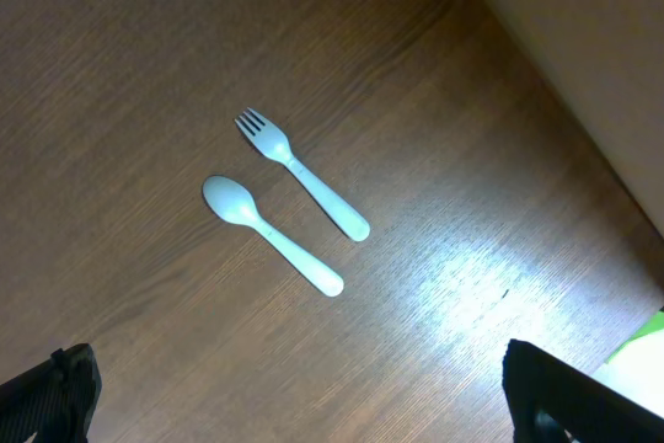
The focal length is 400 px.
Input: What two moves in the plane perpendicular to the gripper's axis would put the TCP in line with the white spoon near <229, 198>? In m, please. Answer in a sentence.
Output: The alignment correction needed for the white spoon near <229, 198> in the tool frame is 0.056 metres to the left and 0.058 metres down.
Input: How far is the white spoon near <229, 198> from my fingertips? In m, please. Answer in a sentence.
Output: From the fingertips, the distance to the white spoon near <229, 198> comes to 0.269 metres.
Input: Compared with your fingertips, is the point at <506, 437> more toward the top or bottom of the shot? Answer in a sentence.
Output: The point at <506, 437> is nearer the bottom of the shot than the fingertips.
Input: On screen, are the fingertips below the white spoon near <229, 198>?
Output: Yes.
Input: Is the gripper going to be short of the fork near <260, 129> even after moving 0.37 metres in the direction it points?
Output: no
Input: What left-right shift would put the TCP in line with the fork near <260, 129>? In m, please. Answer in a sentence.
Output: Taken left-right from the claw, the fork near <260, 129> is located 0.029 metres to the left.
